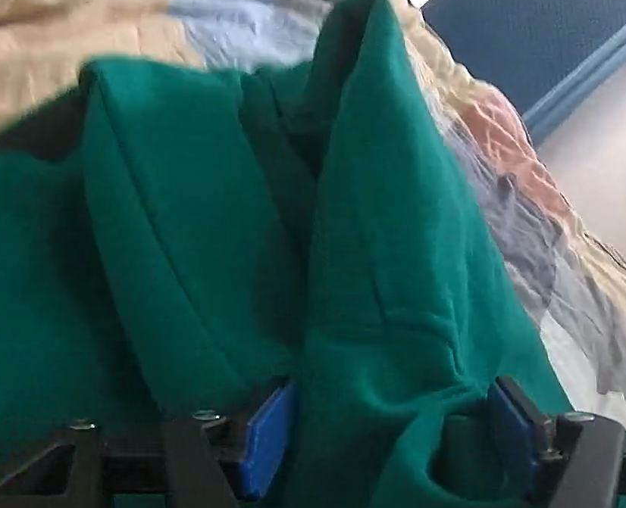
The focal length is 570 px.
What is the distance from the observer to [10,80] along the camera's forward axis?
0.241m

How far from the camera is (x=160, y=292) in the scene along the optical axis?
0.171 meters

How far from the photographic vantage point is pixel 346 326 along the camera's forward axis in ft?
0.506

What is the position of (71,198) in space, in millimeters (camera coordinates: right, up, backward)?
(-88, 20, -194)

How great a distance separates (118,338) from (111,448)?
89 mm

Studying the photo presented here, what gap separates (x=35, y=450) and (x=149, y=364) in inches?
3.02

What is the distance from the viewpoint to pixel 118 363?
6.84 inches

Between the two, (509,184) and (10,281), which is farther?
(509,184)

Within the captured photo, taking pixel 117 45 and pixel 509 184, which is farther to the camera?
pixel 509 184

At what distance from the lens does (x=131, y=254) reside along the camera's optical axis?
178 millimetres

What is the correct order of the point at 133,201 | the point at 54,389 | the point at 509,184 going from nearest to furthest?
the point at 54,389 < the point at 133,201 < the point at 509,184

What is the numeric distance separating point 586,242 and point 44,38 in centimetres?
69.5

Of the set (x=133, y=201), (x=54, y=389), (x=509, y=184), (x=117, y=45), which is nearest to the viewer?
(x=54, y=389)

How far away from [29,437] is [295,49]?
1.366 feet

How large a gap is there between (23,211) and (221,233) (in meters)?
0.070

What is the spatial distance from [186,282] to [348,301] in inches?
2.09

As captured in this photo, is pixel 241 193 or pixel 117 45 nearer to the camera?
pixel 241 193

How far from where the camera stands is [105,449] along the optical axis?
92mm

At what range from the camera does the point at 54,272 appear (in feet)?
0.576

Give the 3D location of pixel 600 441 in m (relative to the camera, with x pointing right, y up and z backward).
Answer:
(0.048, -0.032, -0.085)

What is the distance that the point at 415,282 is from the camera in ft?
0.507

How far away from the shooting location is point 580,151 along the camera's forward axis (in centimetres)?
219.3

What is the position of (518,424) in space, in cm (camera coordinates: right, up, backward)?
(4.2, -3.6, -11.0)
